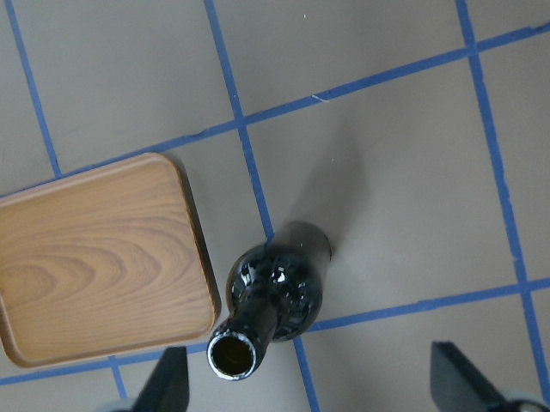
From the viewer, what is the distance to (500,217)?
39.8 cm

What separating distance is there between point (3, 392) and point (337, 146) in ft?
1.844

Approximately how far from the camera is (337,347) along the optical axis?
0.446 m

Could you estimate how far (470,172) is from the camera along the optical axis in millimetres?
399

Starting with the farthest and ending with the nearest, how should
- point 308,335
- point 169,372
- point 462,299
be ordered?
1. point 308,335
2. point 462,299
3. point 169,372

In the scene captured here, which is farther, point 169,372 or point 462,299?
point 462,299

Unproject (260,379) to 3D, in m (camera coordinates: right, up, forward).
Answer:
(-0.019, -0.204, 0.469)

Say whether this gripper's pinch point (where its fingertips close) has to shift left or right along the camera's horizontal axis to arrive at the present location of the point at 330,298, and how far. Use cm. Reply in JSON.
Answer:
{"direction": "right", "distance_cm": 4.7}

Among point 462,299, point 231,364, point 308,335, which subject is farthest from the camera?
point 308,335

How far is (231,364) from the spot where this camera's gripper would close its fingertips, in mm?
60

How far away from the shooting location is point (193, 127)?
1.483ft

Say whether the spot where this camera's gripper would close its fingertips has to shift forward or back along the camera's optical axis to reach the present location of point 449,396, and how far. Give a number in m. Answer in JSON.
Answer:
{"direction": "back", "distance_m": 0.029}

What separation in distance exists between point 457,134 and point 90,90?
41.2 cm

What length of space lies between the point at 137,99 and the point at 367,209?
0.947ft

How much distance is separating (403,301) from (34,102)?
49.3cm

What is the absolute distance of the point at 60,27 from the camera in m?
0.471

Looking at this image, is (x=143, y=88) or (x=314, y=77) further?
(x=143, y=88)

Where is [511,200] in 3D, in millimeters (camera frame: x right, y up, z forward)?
(232, 6, 394)

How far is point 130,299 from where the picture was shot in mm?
490

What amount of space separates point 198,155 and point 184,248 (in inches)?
4.32

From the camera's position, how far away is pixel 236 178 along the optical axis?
448 millimetres

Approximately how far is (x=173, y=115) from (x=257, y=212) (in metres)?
0.147

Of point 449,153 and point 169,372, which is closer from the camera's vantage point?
point 169,372

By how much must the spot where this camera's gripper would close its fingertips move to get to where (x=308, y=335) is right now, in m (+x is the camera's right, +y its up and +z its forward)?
(0.024, -0.088, 0.291)

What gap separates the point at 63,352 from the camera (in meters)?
0.519

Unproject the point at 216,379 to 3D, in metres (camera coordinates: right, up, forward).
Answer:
(-0.072, -0.209, 0.480)

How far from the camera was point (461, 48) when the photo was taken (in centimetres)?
38.8
